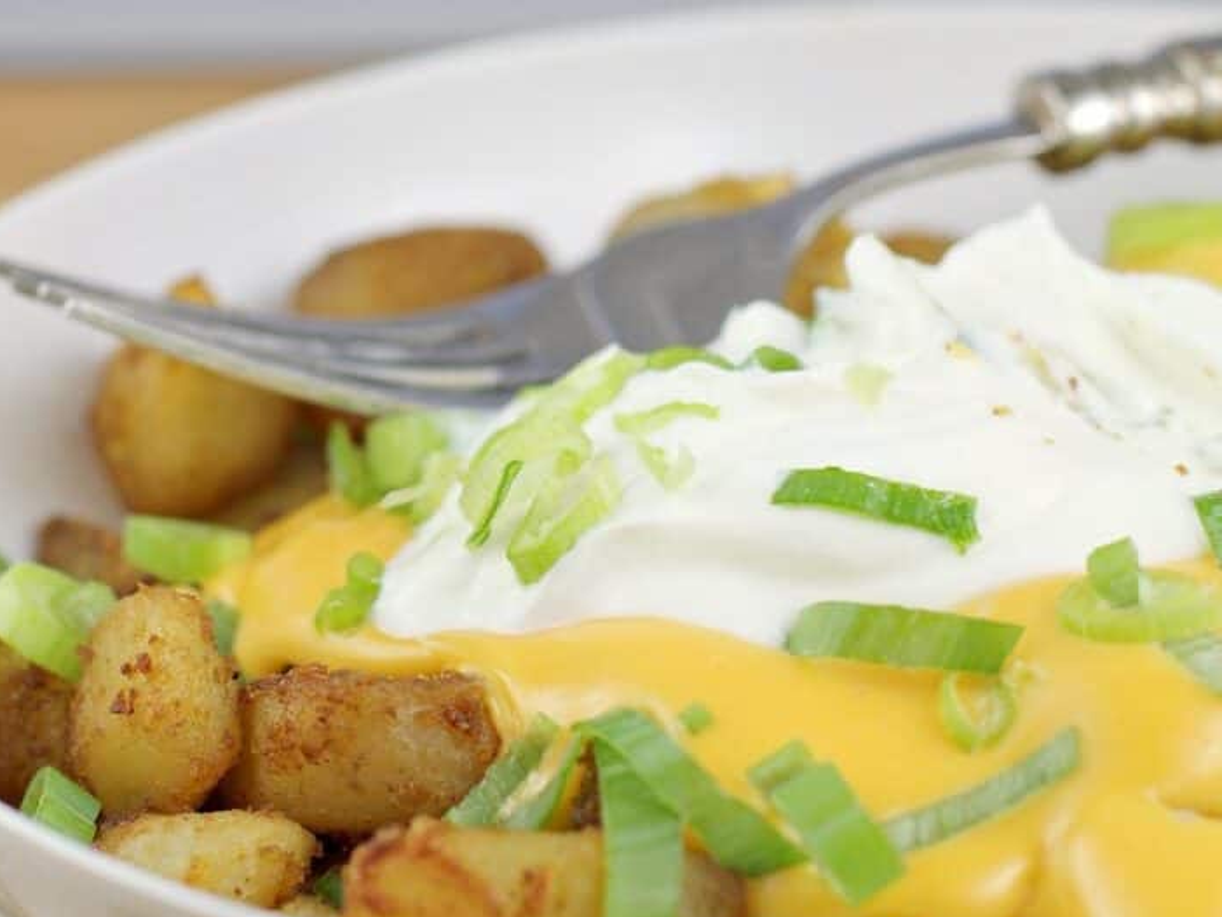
Input: How far off is the chopped green onion at 902,637 from the roasted potato at 529,900 in inches?
Output: ~1.8 inches
Input: how wide the chopped green onion at 902,637 is in inches?
Output: ~0.2 inches
Input: From the image, estimate how long the chopped green onion at 902,637 really is. (in inches)
Output: ~0.8 inches
Input: From this vantage point, how far off is the roasted potato at 529,900 in inches?
Output: ~12.1 inches
